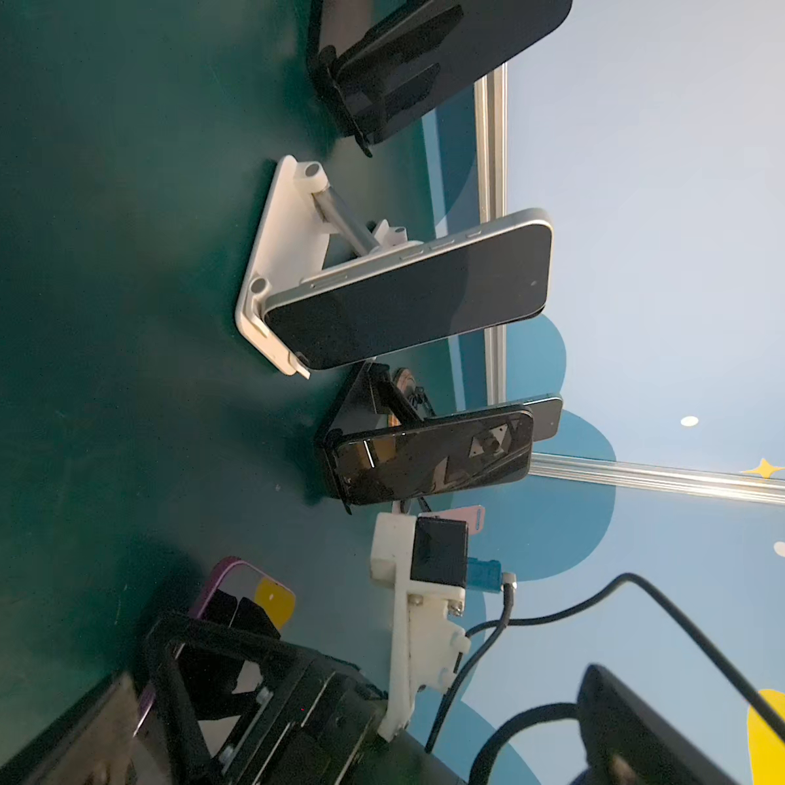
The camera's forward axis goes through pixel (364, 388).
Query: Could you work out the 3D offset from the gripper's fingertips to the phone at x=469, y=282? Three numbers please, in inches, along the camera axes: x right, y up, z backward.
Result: 2.3, 4.8, -4.9
